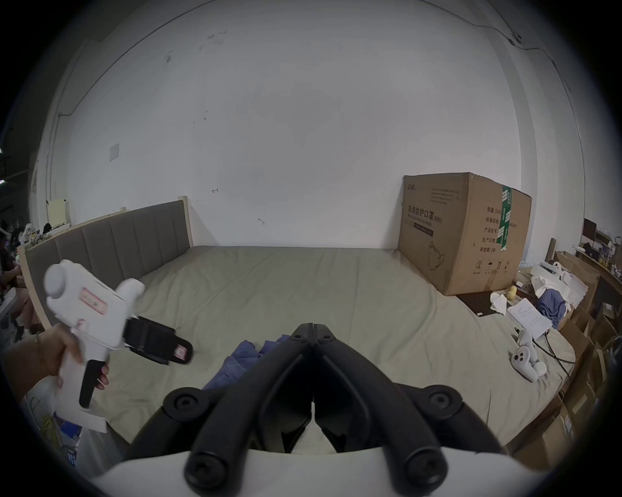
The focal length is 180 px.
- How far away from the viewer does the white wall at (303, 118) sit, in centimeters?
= 94.7
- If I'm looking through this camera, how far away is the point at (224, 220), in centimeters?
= 117.4
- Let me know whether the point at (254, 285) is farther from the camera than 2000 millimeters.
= Nope.
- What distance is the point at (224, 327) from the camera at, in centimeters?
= 46.2
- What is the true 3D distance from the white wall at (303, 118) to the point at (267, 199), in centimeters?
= 56.5
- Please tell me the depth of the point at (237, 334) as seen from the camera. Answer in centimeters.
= 44.4
